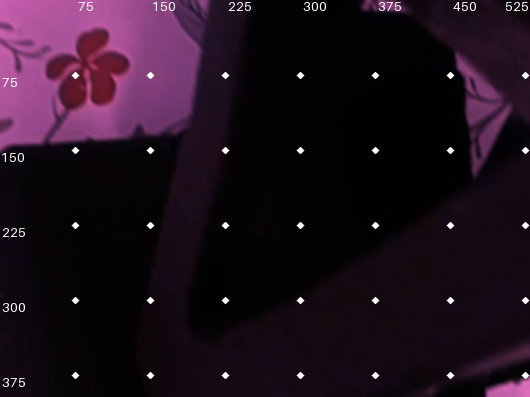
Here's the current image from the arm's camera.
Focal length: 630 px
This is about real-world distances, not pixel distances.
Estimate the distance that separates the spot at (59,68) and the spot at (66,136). 1.6 cm
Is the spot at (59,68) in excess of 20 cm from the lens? No
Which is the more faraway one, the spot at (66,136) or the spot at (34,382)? The spot at (66,136)
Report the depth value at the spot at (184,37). 13.5 cm
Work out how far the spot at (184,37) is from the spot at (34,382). 8.2 cm
